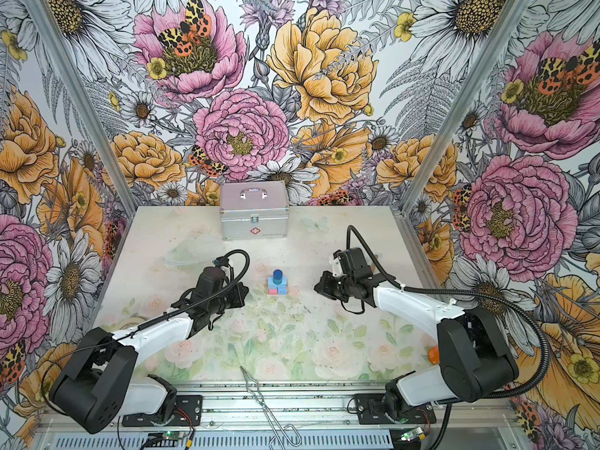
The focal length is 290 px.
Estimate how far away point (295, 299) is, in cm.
96.1
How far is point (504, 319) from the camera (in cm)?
79.1
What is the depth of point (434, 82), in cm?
89.0
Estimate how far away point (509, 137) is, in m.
0.767
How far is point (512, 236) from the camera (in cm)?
76.4
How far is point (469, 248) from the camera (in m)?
0.917
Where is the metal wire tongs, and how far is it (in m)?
(289, 436), 0.721 m
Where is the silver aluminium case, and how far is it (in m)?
(248, 212), 1.032 m
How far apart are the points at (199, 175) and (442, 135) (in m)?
0.894
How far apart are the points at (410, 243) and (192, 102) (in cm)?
97.5
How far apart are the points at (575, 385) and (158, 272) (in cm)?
113.8
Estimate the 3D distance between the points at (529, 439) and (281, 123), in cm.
111.1
